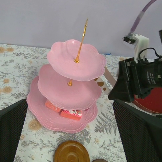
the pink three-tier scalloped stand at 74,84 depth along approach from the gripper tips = 21.2 cm.
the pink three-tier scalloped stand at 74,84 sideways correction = 0.6 cm to the right.
